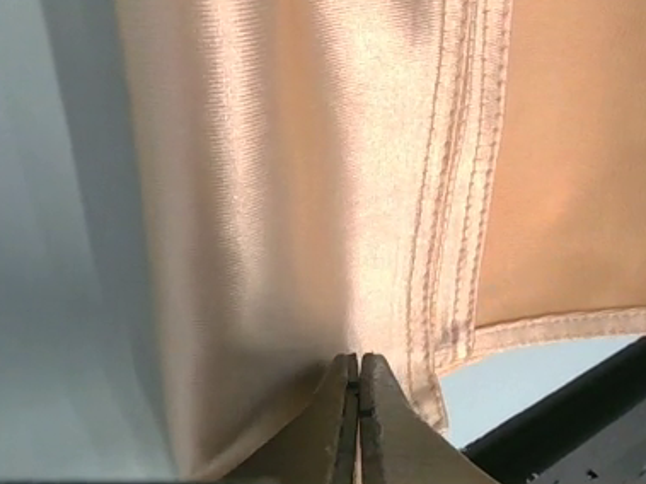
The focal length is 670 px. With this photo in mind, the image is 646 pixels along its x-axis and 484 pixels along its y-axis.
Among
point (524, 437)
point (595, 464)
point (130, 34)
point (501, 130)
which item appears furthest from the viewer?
point (595, 464)

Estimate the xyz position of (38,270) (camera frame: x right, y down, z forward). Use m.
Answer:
(-0.041, 0.004, 0.098)

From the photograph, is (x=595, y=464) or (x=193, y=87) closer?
(x=193, y=87)

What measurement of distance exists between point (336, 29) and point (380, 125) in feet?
0.07

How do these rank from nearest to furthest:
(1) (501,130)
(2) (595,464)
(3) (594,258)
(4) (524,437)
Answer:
(1) (501,130) → (3) (594,258) → (4) (524,437) → (2) (595,464)

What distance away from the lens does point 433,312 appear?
0.16m

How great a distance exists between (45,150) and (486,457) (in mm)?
188

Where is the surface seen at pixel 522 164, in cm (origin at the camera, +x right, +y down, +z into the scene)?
(4.8, -1.9, 15.8)

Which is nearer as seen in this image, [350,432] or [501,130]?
[350,432]

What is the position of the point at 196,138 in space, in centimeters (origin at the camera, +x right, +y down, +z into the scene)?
(-1.9, -1.5, 10.2)

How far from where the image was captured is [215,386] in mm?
121

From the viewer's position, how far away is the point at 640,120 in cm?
16.4

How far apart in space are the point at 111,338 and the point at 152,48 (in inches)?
1.80

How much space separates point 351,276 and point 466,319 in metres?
0.04

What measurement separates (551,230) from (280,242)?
8.5 cm

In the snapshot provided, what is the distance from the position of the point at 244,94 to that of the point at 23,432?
64 mm

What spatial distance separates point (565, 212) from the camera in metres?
0.17

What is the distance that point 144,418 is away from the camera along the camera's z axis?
0.12 meters

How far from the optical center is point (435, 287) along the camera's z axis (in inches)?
6.16

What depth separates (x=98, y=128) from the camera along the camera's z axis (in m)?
0.10

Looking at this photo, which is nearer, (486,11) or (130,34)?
(130,34)

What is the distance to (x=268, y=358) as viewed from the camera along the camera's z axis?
12.7 centimetres

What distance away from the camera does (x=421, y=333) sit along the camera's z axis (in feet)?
0.53
